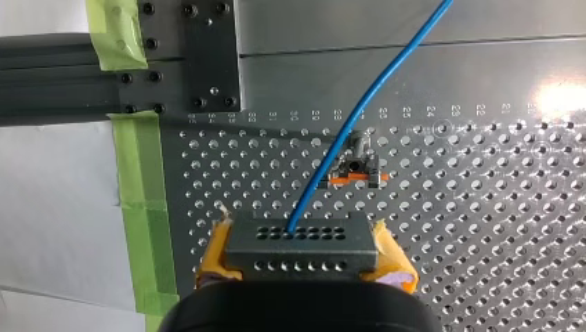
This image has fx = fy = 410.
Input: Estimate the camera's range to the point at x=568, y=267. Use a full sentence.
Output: The image puts the point at x=568, y=267 at a depth of 36.8 centimeters.
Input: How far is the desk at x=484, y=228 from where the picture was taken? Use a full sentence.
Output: The desk at x=484, y=228 has a depth from the camera of 37.4 centimeters.
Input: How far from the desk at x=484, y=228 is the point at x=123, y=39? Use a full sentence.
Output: A straight line from the point at x=123, y=39 to the desk at x=484, y=228 would be 37.3 centimeters long.
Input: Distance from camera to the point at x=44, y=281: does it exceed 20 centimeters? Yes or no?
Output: Yes.
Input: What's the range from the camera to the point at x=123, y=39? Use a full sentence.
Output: The estimated depth of the point at x=123, y=39 from the camera is 38.9 centimeters.
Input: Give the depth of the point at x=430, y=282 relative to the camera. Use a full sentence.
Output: From where the picture was taken, the point at x=430, y=282 is about 39.3 centimeters away.
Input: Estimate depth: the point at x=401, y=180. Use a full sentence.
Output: The camera is separated from the point at x=401, y=180 by 37.7 centimeters.
